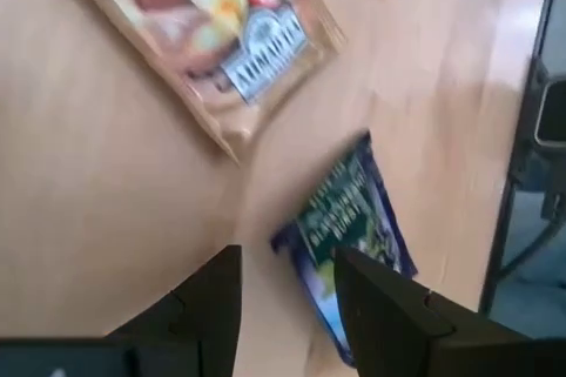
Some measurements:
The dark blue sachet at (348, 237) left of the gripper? No
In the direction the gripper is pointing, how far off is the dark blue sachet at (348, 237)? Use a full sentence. The approach-axis offset between the TCP and the dark blue sachet at (348, 237) is 0.024 metres.
